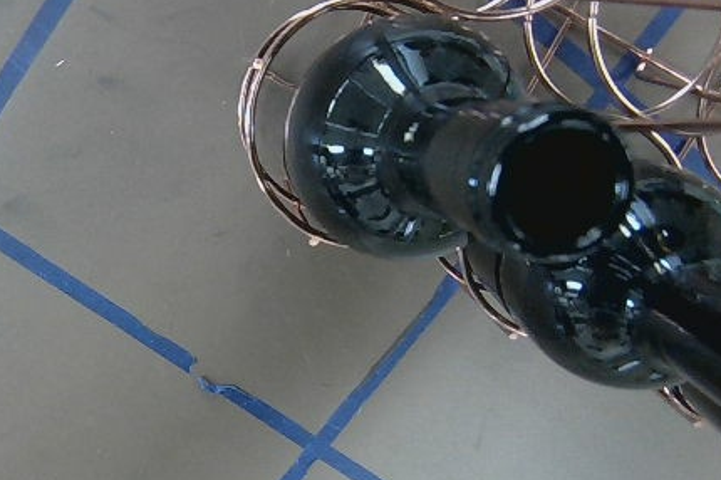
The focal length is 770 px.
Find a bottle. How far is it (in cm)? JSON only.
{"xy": [416, 150], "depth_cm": 23.2}
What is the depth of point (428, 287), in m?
0.41
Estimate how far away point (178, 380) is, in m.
0.41
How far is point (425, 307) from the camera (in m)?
0.41
